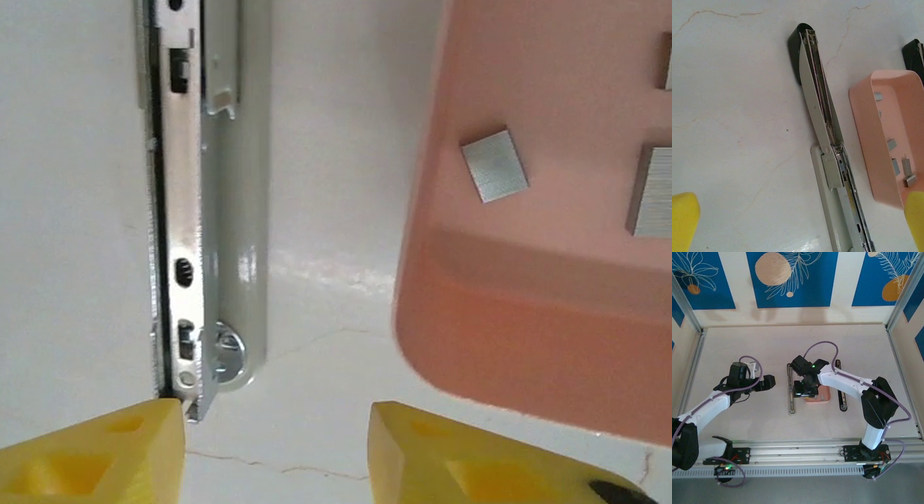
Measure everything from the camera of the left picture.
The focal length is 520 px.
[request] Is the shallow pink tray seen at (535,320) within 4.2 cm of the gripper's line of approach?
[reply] No
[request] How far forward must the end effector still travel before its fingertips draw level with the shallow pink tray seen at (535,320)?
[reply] The along-axis distance from the fingertips to the shallow pink tray seen at (535,320) works out to 5.3 cm.
